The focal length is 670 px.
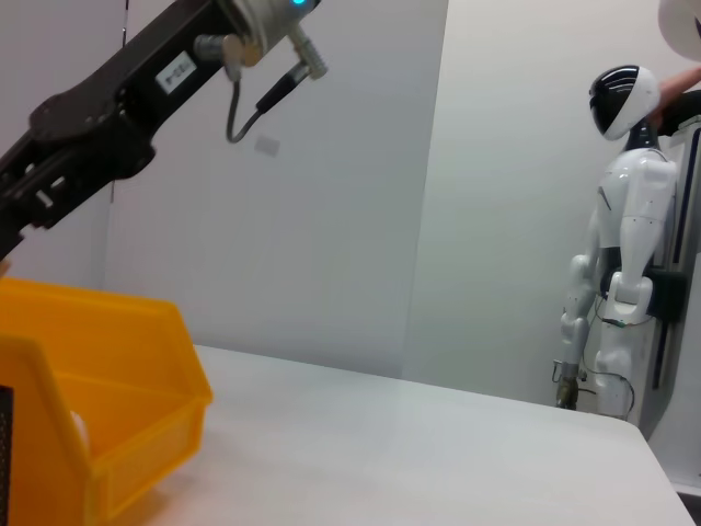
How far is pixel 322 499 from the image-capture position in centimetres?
45.3

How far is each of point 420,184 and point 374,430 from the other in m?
0.326

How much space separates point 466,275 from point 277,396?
198.8 cm

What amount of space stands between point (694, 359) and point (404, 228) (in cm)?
134.4

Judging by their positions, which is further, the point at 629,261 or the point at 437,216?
the point at 437,216

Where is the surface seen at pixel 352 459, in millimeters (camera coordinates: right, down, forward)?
(7, 153, 526)

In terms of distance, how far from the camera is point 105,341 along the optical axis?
0.454 meters

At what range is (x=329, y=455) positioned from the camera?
531 mm

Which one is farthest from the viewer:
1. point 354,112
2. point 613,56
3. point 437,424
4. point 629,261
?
point 613,56

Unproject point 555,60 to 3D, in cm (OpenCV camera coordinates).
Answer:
(77.6, -75.0, 246.0)

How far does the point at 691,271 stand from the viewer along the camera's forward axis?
181.4 centimetres

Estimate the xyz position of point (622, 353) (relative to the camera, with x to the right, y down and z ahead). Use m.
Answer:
(0.721, 0.227, 1.738)

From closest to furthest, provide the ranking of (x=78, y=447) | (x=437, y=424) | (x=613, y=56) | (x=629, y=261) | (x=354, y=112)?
(x=78, y=447) → (x=437, y=424) → (x=354, y=112) → (x=629, y=261) → (x=613, y=56)

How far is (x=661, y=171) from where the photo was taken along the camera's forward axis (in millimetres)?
1732

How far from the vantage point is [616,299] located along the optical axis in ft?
5.643

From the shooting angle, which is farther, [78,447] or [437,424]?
[437,424]

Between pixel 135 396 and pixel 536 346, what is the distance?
90.26 inches

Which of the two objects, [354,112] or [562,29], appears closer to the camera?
[354,112]

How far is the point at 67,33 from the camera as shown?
2.333 feet

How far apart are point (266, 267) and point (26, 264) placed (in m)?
0.270

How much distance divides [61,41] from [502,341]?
2.144 meters

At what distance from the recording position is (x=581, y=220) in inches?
98.89

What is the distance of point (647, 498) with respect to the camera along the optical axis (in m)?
0.518
